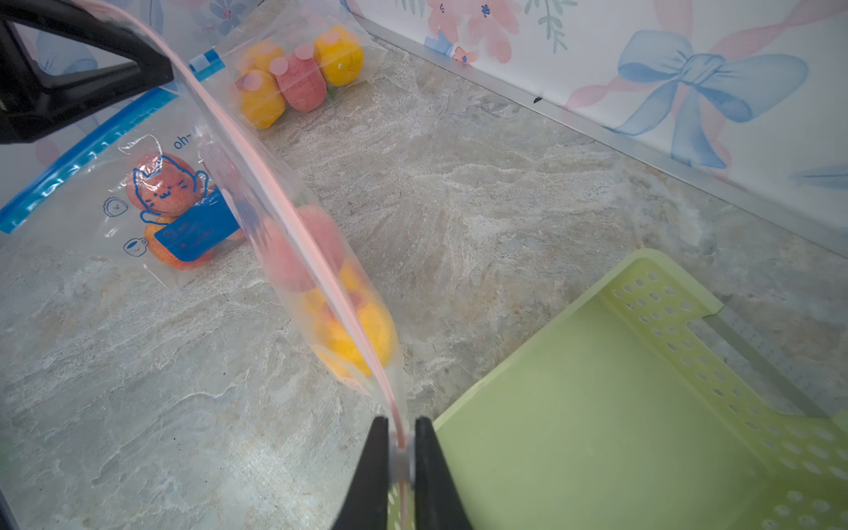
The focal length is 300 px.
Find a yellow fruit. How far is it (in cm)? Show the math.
Pixel: (340, 56)
Endpoints: (319, 66), (359, 45)
Span in pixels = √((359 - 319)² + (66 - 45)²) = 45 px
Physical span ≈ 6.0 cm
Depth = focal length × physical span / span in pixels = 300 × 6.0 / 45 = 40.0 cm
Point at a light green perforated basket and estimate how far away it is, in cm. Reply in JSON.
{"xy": [614, 431], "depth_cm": 27.7}
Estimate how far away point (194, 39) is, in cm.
53.7
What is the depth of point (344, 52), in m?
0.392
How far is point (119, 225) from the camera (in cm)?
30.3
